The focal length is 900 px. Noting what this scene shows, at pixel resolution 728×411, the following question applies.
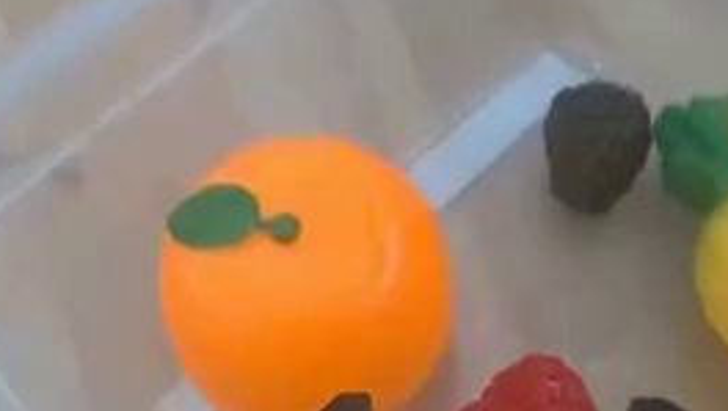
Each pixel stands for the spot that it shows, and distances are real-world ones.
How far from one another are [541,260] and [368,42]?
0.072 meters

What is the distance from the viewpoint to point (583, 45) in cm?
22.2

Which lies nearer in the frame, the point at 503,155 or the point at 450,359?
the point at 450,359

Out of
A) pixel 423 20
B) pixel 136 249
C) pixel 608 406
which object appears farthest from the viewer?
pixel 423 20

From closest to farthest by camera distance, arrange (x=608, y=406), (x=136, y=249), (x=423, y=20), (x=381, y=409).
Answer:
(x=381, y=409)
(x=608, y=406)
(x=136, y=249)
(x=423, y=20)

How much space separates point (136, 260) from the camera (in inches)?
8.02

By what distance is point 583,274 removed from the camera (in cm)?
19.2

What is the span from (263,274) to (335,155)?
0.081 feet

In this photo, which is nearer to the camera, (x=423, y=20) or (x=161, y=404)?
(x=161, y=404)

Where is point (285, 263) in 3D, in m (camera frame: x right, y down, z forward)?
(-0.013, 0.010, 0.145)

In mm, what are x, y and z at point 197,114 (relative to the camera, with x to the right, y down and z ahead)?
(-40, -21, 221)

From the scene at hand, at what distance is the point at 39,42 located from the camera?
0.479 feet

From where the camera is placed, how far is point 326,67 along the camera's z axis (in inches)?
8.84

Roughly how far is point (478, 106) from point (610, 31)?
0.039 metres

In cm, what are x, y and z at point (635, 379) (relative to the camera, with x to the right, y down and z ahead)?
(5.6, 3.6, 18.1)

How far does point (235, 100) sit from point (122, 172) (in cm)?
3.2

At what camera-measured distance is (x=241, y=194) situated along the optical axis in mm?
150

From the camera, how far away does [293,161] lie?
15.4 centimetres

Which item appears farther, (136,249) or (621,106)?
(136,249)

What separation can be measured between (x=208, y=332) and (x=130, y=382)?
0.173 ft

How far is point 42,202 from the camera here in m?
0.213

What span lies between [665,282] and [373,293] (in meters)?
0.079

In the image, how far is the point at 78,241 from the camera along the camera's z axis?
0.680ft
